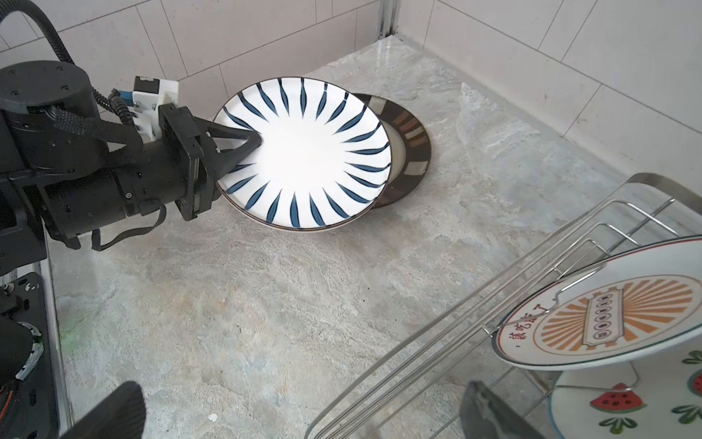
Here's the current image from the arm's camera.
Let me know the depth of the dish rack @ 668,186. (Unit: centimeters) Leave out the unit.

35.8

How far is pixel 672,191 from me, looking through this camera in centimeters? Leave out the unit.

35.8

Is the sunburst plate @ 616,304 nearer to the camera than pixel 214,10, or the other way round?

sunburst plate @ 616,304

Would you say pixel 282,220 or pixel 366,173 is farther from the camera?

pixel 366,173

At what distance from the camera does pixel 604,267 appear in centimeters? Leave out the unit.

36.5

How far into the scene is pixel 534,304, counting from the camera in centimeters? Leave out the unit.

37.8

